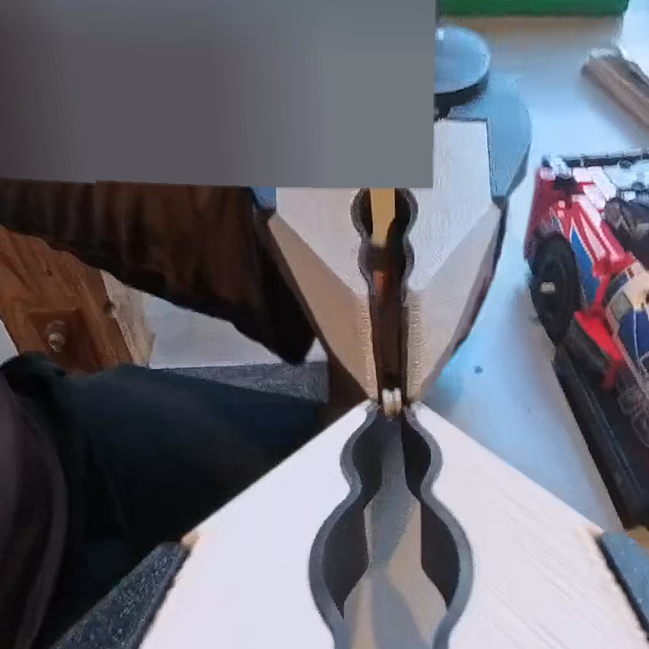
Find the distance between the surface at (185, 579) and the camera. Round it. Roughly 9 centimetres
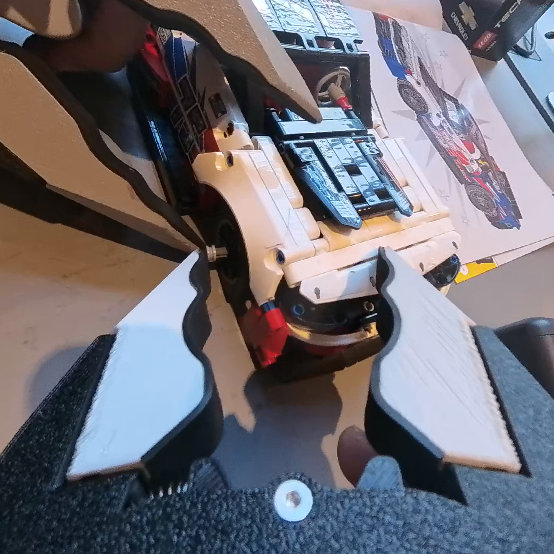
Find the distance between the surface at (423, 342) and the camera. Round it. Roughly 8 centimetres
